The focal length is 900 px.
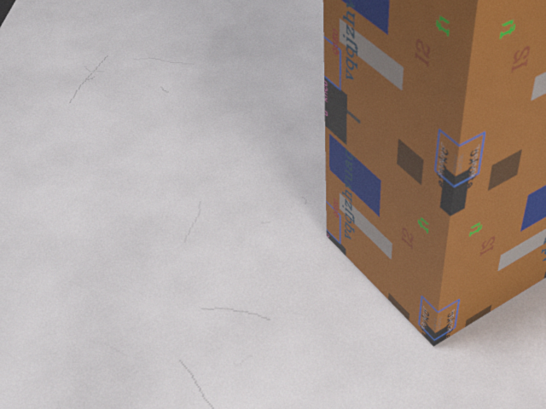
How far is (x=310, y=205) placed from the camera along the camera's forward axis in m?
0.40

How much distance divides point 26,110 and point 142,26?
8.7cm

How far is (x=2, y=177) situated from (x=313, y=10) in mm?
198

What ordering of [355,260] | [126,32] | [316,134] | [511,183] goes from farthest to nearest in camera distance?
[126,32] > [316,134] > [355,260] > [511,183]

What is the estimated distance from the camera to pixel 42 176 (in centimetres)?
42.6

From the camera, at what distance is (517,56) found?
262 millimetres

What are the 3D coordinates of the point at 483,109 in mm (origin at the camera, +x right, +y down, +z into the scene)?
(62, -28, 268)

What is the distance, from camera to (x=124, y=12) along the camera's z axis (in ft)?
1.71

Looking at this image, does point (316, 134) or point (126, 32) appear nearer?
point (316, 134)

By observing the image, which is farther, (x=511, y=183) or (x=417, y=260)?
(x=417, y=260)

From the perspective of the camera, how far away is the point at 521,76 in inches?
10.60

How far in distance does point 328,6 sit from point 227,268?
0.13m

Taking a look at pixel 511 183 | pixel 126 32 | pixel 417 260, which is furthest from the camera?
pixel 126 32

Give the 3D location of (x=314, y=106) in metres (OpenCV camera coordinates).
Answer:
(0.021, -0.049, 0.452)

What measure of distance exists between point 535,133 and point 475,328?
0.305ft

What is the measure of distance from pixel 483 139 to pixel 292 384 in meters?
0.12

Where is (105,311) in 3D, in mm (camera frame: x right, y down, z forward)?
(-68, 44, 368)

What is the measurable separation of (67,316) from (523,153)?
0.624 ft

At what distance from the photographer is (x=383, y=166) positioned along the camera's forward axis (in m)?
0.32

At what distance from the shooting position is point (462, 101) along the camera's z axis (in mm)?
261

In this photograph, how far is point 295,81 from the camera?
467 mm

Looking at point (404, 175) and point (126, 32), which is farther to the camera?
point (126, 32)

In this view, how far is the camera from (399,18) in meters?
0.27
